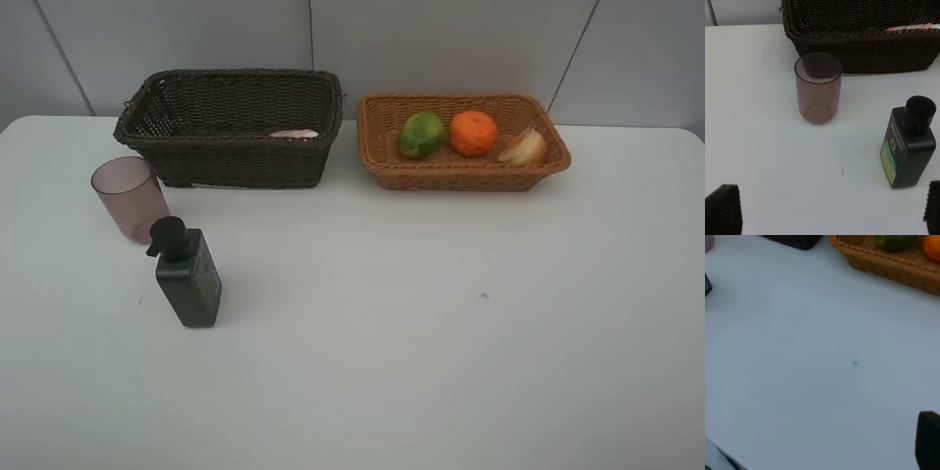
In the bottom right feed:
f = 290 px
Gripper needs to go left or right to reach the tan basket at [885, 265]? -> The tan basket at [885, 265]? right.
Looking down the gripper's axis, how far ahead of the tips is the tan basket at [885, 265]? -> Approximately 40.4 centimeters.
